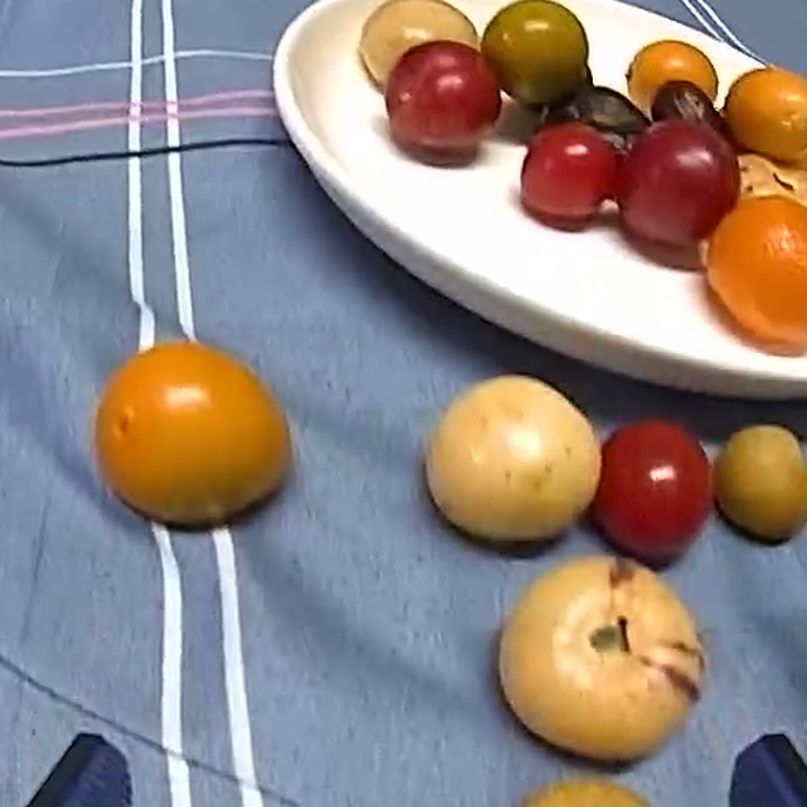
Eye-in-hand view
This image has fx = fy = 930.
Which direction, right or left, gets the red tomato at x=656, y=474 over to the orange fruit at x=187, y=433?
left
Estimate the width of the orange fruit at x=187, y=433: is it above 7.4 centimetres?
no
